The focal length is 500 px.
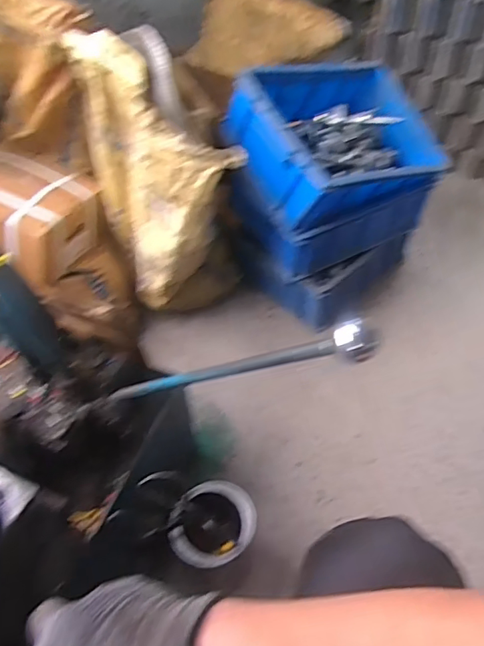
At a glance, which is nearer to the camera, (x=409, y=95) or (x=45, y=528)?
(x=45, y=528)

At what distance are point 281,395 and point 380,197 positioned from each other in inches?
18.40

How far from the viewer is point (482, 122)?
150.5cm

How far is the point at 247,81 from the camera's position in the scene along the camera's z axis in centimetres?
93.4

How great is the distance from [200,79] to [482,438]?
1.029 metres

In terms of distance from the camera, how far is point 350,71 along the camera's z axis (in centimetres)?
112.3

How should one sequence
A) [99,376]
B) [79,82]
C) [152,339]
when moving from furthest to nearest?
[152,339]
[79,82]
[99,376]

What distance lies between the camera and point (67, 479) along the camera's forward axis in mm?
718

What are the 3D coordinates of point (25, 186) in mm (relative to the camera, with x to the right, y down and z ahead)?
(-436, -273, 1010)

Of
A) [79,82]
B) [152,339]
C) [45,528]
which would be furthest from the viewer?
[152,339]

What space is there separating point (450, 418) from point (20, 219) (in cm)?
91.3

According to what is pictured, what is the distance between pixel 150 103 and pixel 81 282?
40.7 cm

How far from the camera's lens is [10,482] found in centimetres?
50.1

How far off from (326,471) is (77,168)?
85.7 cm

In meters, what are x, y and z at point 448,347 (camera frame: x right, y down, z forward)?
(0.475, 0.056, 1.156)

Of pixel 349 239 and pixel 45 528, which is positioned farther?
pixel 349 239

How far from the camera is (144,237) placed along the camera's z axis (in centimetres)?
104.7

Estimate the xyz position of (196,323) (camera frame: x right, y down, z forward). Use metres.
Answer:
(-0.111, 0.001, 1.225)

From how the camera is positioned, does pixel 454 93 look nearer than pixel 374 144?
No

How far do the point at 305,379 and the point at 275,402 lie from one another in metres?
0.078

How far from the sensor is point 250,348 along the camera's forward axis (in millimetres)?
1167

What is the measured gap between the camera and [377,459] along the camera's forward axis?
99.9 centimetres

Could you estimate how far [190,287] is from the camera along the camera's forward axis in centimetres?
119.7
